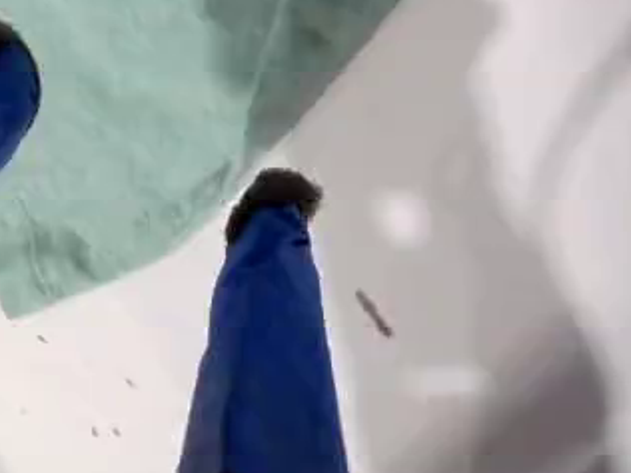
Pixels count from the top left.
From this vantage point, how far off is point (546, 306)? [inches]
10.3 inches.
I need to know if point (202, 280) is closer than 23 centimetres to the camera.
No.
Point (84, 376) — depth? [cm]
31.7 centimetres.
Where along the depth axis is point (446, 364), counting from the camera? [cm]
27.6 centimetres.
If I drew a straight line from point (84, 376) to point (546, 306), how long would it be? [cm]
14.9 centimetres.
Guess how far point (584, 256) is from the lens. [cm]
25.3 centimetres.
